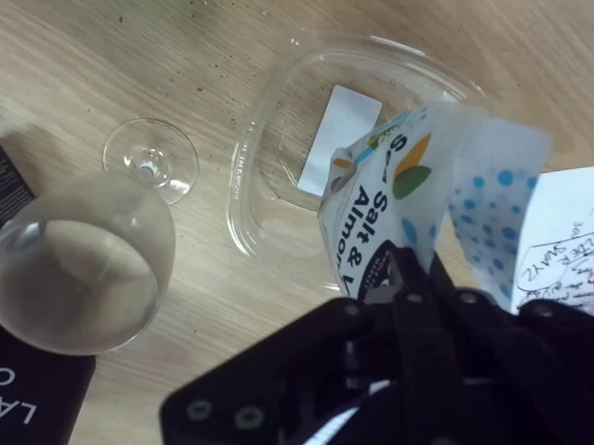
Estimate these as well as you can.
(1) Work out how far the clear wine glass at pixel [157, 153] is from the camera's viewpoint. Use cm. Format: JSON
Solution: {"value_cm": 39.0}
